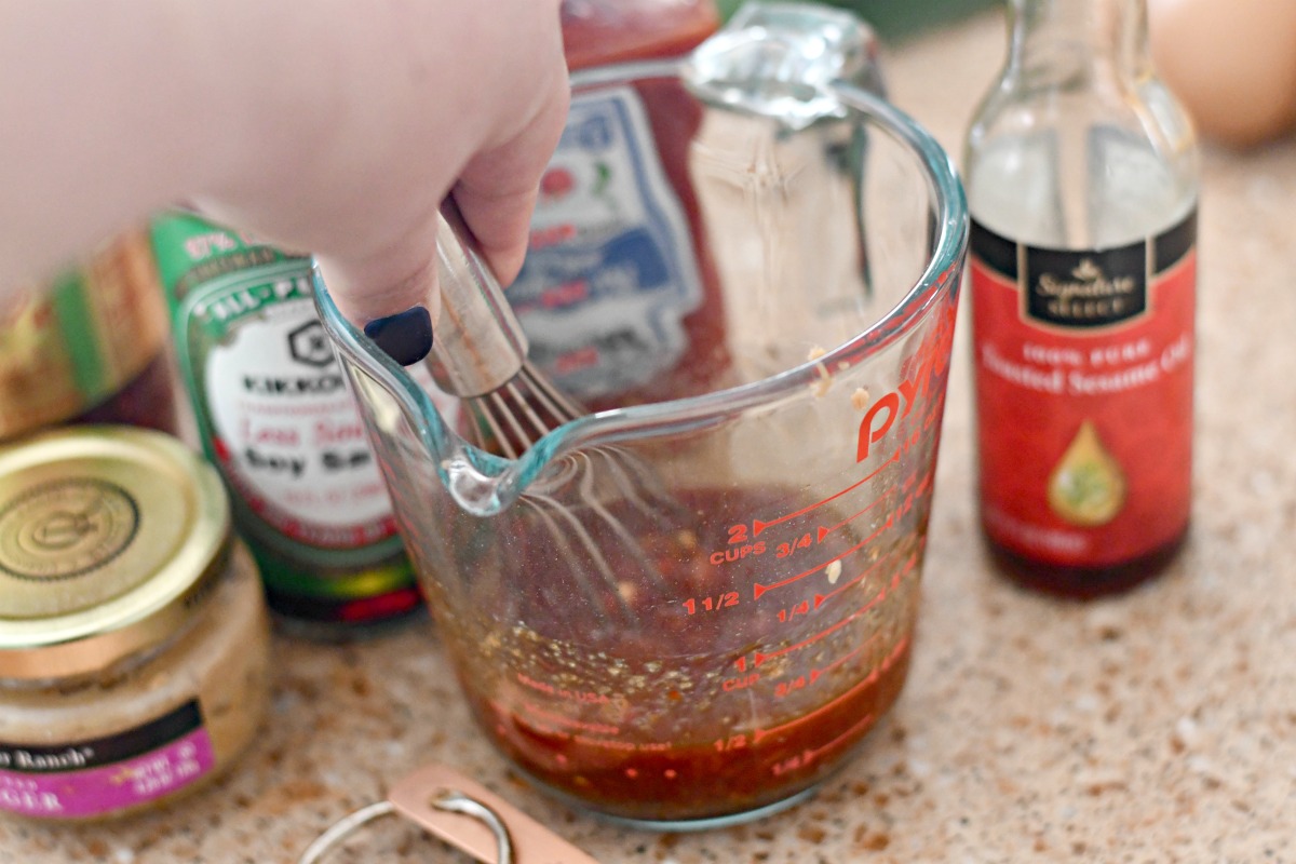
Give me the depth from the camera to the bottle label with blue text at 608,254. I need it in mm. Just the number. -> 568
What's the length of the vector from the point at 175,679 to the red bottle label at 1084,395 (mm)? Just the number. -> 218
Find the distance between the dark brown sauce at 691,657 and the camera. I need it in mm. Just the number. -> 455
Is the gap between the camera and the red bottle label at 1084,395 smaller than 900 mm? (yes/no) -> yes
